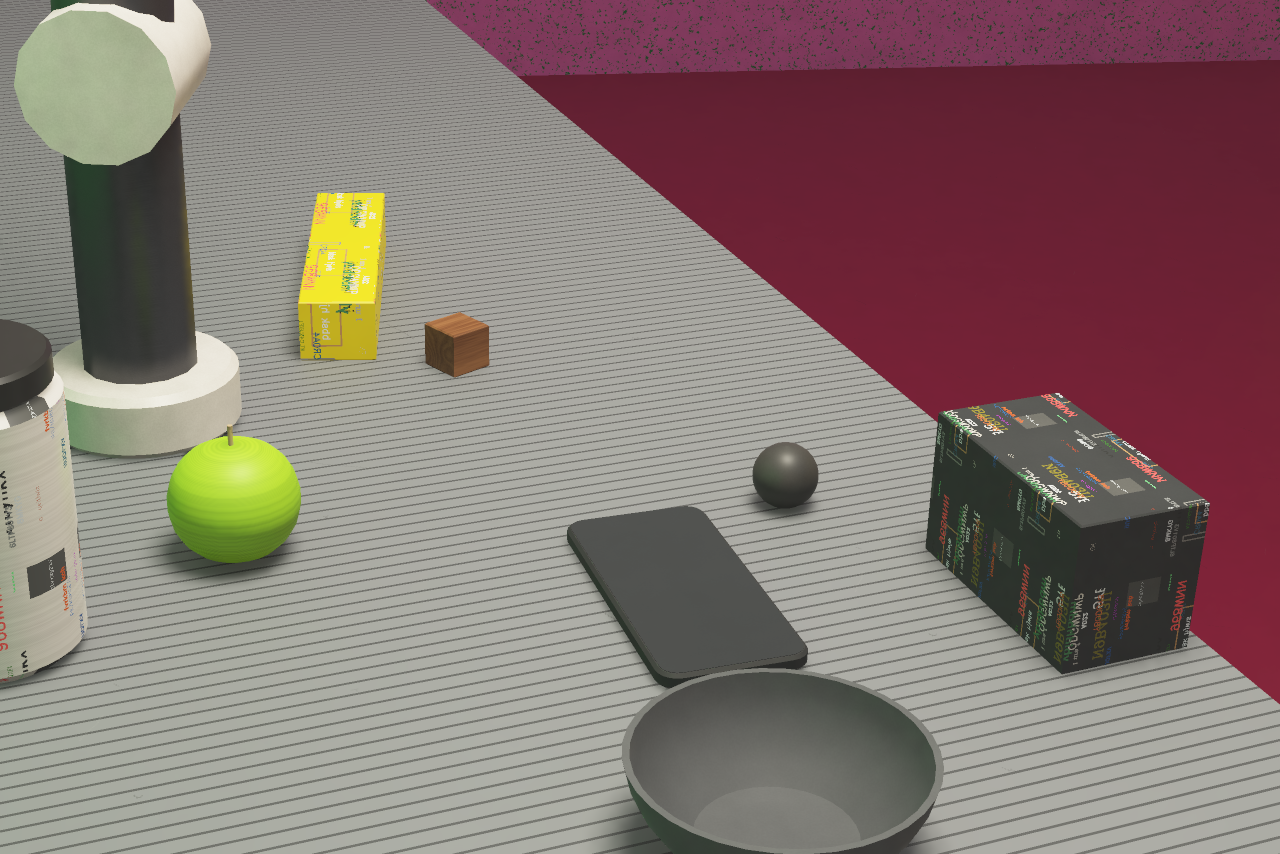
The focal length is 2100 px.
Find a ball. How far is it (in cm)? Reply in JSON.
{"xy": [785, 475], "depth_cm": 105.4}
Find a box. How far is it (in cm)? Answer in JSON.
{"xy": [1065, 531], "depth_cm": 91.7}
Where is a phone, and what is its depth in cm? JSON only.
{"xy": [683, 595], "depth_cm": 97.6}
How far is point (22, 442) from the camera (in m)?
0.865
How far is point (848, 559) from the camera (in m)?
1.028
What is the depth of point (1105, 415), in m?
3.078
